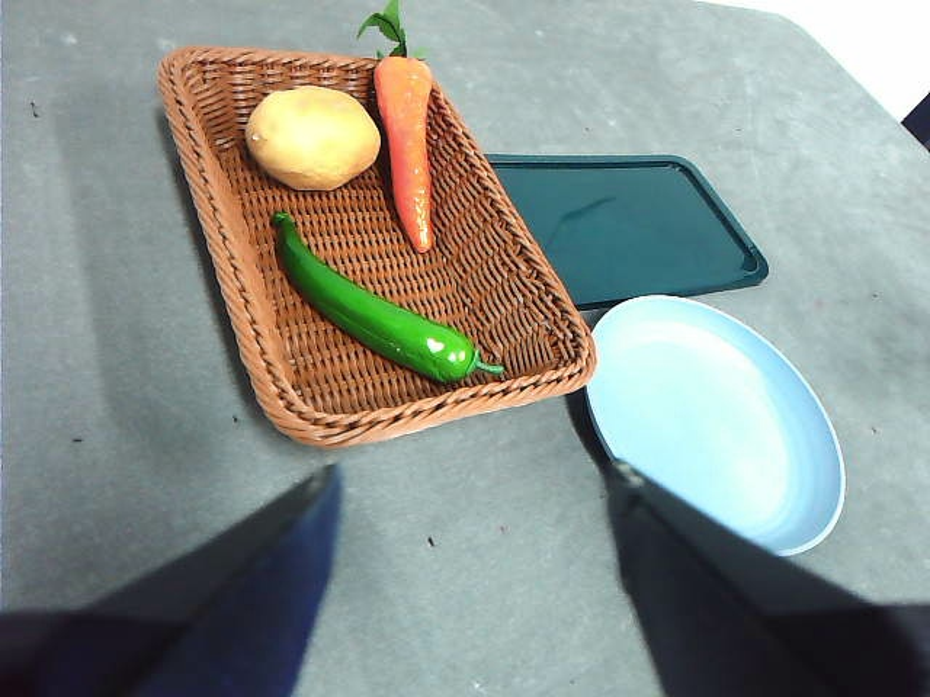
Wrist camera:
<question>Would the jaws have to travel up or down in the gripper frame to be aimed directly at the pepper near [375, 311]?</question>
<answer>down</answer>
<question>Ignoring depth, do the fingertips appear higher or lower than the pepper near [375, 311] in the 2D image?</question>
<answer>lower</answer>
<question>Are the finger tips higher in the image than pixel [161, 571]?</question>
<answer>yes</answer>
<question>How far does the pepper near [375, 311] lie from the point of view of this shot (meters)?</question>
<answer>0.372</answer>
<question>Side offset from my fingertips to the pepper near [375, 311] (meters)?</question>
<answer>left by 0.057</answer>
